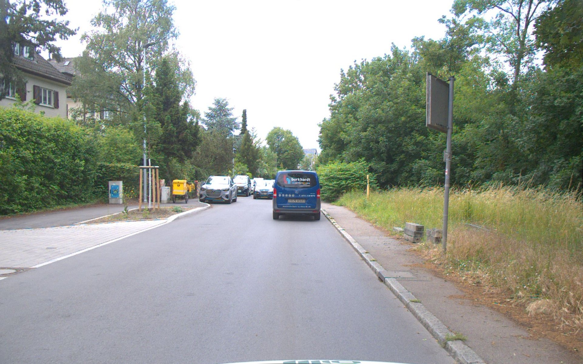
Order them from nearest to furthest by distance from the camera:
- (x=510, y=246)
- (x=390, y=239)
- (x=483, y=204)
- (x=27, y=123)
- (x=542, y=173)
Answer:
(x=510, y=246) < (x=390, y=239) < (x=483, y=204) < (x=27, y=123) < (x=542, y=173)

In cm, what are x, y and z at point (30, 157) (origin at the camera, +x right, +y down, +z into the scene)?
(-996, -77, 1837)

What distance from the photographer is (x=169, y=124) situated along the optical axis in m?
28.8

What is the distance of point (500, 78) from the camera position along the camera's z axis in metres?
23.2

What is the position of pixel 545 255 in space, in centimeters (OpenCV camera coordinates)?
(338, 98, 665)

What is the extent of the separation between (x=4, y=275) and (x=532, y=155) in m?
20.4

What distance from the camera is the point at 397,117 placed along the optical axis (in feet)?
112

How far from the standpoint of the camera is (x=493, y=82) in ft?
77.4

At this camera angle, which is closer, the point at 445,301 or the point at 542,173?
the point at 445,301

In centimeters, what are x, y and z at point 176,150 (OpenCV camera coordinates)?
(-724, -166, 2974)

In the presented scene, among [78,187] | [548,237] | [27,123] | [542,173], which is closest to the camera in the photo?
[548,237]

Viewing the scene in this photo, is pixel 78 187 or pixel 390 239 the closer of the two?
pixel 390 239

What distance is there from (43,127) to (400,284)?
1674cm

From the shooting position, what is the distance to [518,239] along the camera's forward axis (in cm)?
812

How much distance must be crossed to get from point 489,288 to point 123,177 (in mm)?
22796

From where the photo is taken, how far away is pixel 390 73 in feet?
127

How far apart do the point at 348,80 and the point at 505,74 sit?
44.0 meters

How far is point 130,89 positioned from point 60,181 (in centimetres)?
1930

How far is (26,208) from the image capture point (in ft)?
61.4

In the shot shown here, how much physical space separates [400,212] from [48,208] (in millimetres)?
14535

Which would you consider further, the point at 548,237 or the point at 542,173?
the point at 542,173

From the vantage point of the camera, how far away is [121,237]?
42.3 feet

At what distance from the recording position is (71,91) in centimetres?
3617
